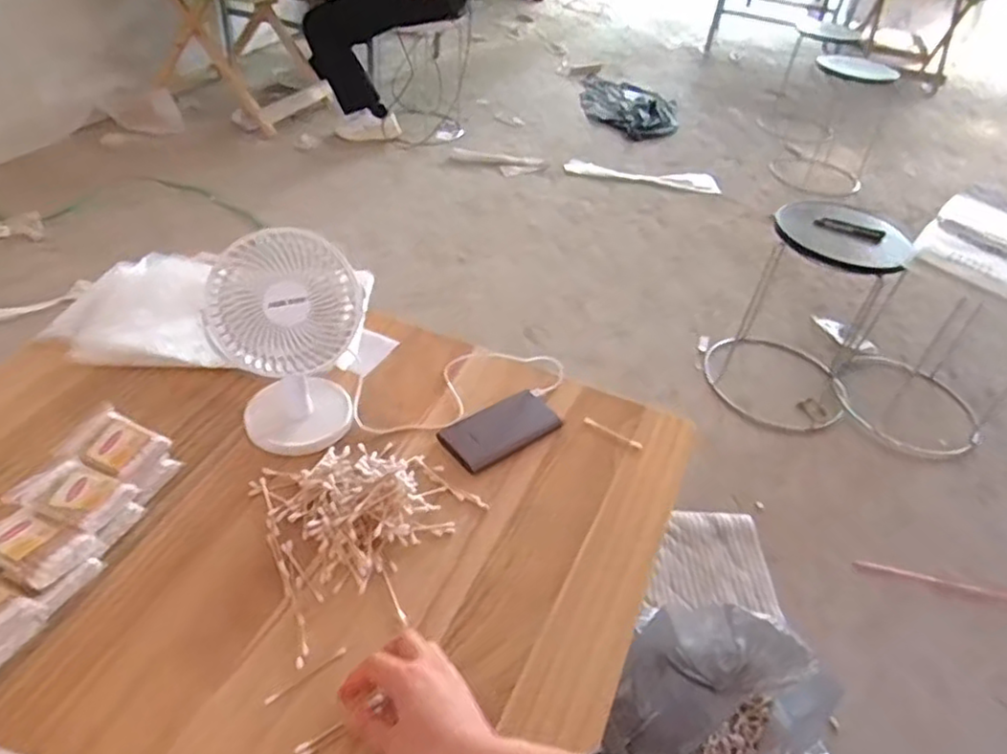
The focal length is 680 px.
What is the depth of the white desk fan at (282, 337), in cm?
69.2
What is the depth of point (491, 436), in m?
0.762
